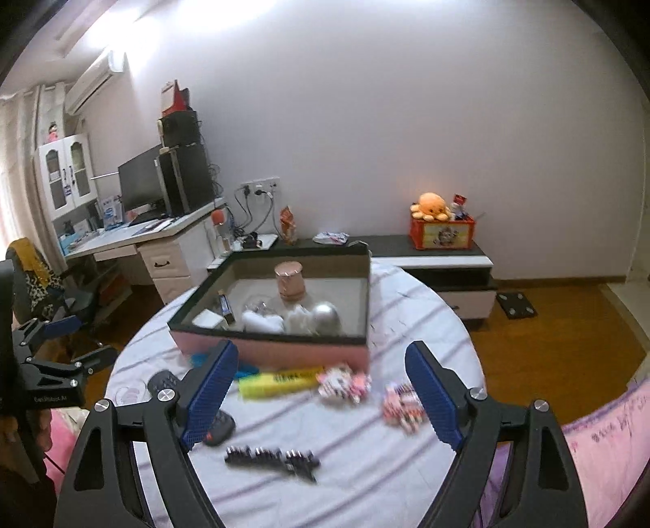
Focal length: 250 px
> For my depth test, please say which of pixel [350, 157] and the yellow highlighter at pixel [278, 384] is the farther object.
pixel [350, 157]
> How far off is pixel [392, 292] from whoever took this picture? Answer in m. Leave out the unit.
0.403
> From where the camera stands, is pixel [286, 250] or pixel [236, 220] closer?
pixel [286, 250]
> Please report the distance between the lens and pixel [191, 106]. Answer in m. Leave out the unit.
1.124
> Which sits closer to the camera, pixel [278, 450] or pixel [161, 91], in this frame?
pixel [278, 450]
